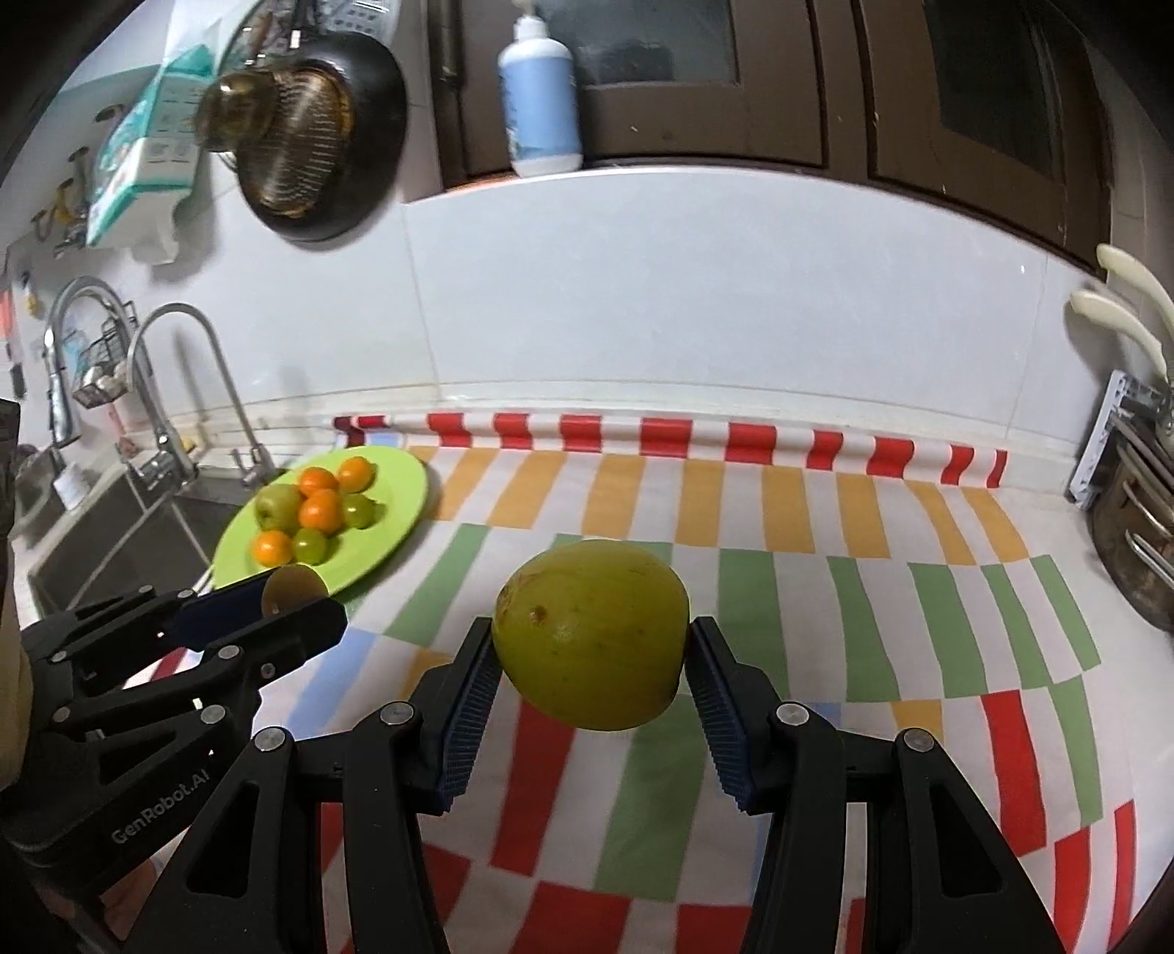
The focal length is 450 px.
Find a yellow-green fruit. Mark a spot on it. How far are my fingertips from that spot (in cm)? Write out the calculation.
Where the fingertips would meet: pixel (597, 629), depth ≈ 12.9 cm
Yellow-green fruit: pixel (593, 621), depth ≈ 9.0 cm
Ahead = object depth - fingertip depth = 9.0 - 12.9 = -3.9 cm
Right of the fingertips ≈ -0.1 cm
Down from the fingertips ≈ -1.3 cm
Total distance = √(ahead² + right² + down²) = √((-3.9)² + (-0.1)² + (-1.3)²) = 4.1 cm
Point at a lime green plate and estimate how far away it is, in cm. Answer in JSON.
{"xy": [401, 481], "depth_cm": 37.8}
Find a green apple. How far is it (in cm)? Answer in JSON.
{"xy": [279, 501], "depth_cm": 31.8}
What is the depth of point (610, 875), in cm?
14.8
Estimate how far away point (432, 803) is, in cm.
6.0
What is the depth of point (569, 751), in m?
0.200
